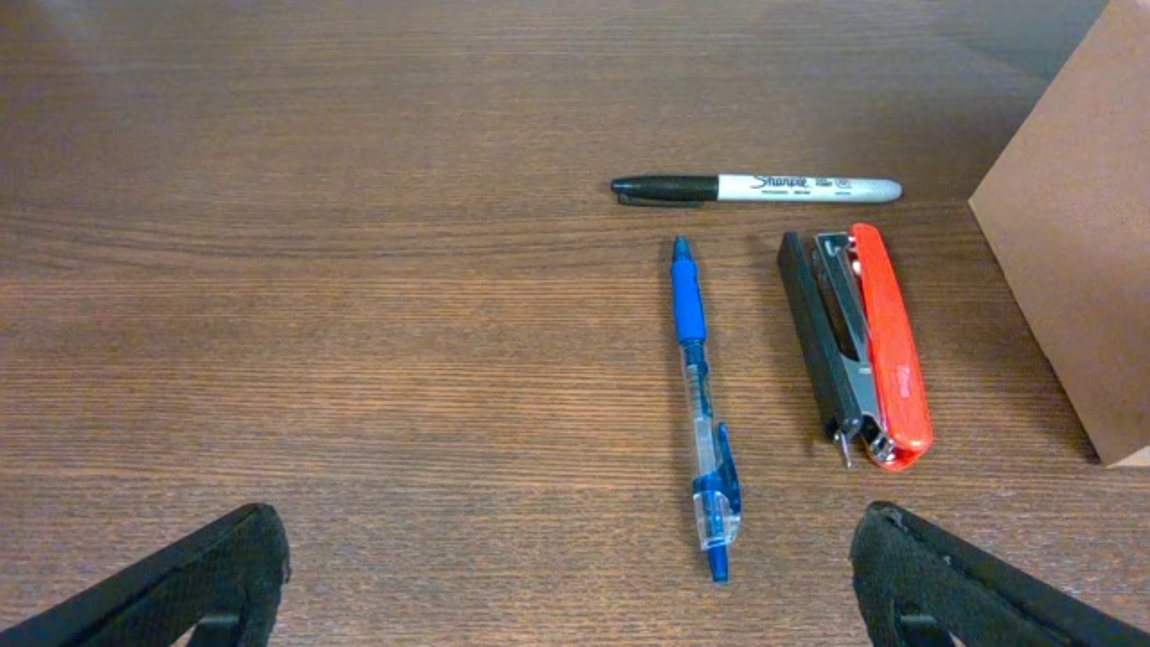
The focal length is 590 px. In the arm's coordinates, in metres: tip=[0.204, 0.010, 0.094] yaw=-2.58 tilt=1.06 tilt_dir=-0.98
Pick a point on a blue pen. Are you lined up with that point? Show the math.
Blue pen: at (716, 478)
Going straight down, the gripper lands at: (588, 625)
Error right in the picture ≈ 0.045 m
Error up in the picture ≈ 0.045 m
Picture right, in the arm's axes = (cos(yaw), sin(yaw)) = (cos(-2.58), sin(-2.58)) = (-0.846, -0.533)
Picture up, in the arm's axes = (-sin(yaw), cos(yaw)) = (0.533, -0.846)
Move = error right * picture right + error up * picture up = 0.045 * (-0.846, -0.533) + 0.045 * (0.533, -0.846) = (-0.014, -0.062) m
New position = tip + move = (0.204, 0.010) + (-0.014, -0.062) = (0.190, -0.052) m
Distance to move = sqrt((-0.014)^2 + (-0.062)^2) = 0.064 m
Lined up (within 0.02 m)? 0.064 >= 0.02, so no
